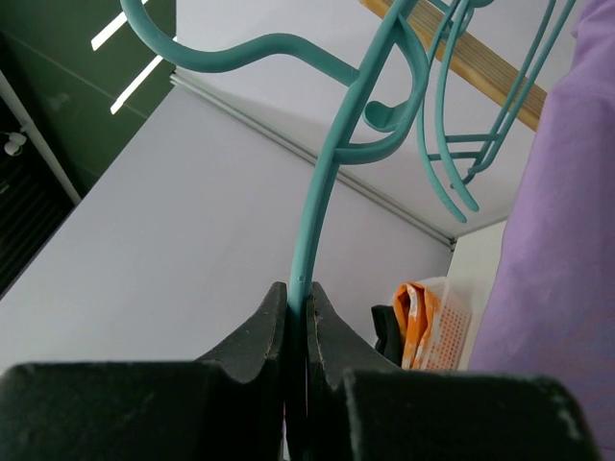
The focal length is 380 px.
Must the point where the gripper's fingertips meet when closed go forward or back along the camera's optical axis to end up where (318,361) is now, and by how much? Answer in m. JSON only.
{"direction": "back", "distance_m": 0.076}

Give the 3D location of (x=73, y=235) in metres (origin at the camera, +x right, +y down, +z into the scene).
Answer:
(-0.538, 0.005, 0.858)

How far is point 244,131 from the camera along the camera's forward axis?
1.06 m

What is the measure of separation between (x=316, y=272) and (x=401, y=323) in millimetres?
303

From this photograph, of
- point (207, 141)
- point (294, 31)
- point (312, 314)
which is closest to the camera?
point (312, 314)

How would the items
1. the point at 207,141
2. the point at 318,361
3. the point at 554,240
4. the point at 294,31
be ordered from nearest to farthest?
1. the point at 318,361
2. the point at 554,240
3. the point at 294,31
4. the point at 207,141

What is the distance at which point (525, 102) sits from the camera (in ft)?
1.35

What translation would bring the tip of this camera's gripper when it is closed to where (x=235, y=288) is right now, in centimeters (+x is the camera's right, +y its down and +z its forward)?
(-17.5, 11.7, 79.4)

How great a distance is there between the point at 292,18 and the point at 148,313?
0.71 metres

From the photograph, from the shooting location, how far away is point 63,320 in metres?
0.81

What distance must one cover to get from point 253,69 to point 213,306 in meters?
0.58

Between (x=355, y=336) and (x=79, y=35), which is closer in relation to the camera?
(x=355, y=336)

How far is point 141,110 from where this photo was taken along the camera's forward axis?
1.89 metres

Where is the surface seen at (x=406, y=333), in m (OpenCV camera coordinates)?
(0.205, 0.206, 0.775)

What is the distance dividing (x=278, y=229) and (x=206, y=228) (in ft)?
0.62

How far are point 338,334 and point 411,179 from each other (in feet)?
3.18

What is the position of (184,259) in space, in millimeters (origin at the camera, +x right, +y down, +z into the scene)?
(-300, 64, 922)

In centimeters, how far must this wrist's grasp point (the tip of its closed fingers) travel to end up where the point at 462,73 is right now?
36.1

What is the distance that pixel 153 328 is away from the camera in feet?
2.83

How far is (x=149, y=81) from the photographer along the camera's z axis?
1.69 meters

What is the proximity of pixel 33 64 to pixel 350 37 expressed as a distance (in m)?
1.91

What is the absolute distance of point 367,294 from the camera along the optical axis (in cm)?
106.2

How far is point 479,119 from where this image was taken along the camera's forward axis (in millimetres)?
754

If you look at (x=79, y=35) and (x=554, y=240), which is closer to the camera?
(x=554, y=240)

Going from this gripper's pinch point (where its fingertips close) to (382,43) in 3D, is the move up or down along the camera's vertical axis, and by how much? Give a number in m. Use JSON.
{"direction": "up", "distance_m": 0.085}

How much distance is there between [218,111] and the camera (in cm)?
104.7

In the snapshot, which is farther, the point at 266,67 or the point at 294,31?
the point at 266,67
